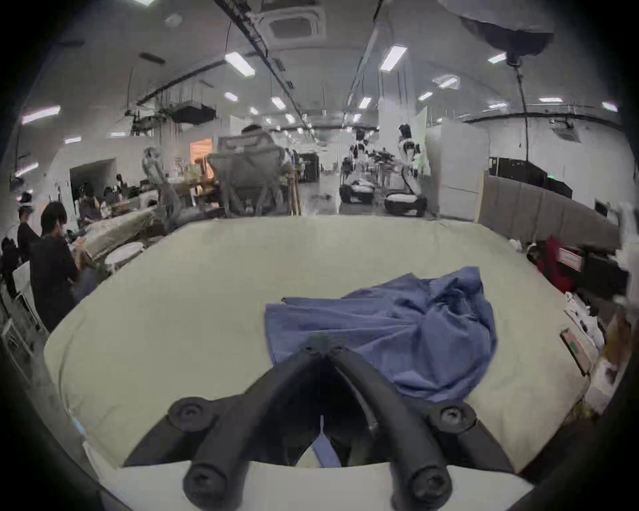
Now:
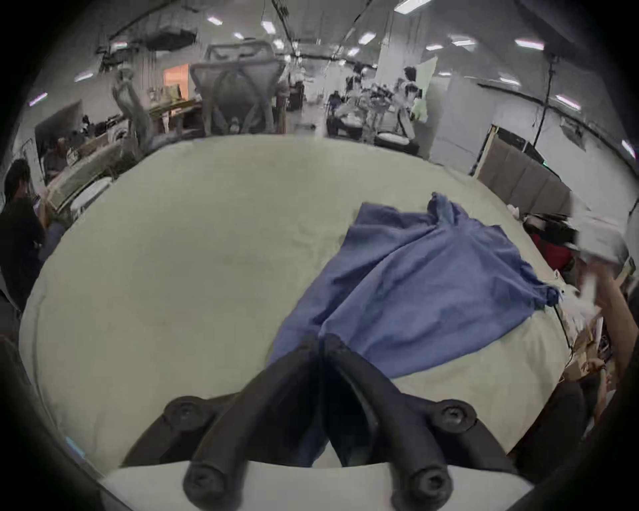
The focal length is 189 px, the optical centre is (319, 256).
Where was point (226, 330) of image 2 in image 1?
[215, 375]
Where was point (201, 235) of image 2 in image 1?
[209, 310]
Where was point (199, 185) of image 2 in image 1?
[213, 267]
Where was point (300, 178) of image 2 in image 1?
[291, 262]
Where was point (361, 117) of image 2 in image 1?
[373, 180]
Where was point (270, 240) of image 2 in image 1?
[256, 316]
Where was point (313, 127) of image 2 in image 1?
[328, 197]
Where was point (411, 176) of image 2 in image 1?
[400, 241]
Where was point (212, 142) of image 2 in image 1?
[228, 224]
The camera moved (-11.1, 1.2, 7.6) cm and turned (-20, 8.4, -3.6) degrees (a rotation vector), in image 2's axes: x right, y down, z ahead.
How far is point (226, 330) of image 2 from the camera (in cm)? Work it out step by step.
Match in image 1: (215, 375)
Lens distortion: too large to triangulate
Depth by eye ≈ 18.2 cm
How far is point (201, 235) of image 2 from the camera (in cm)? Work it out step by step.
Match in image 1: (209, 310)
Lens distortion: too large to triangulate
Depth by eye ≈ 27.3 cm
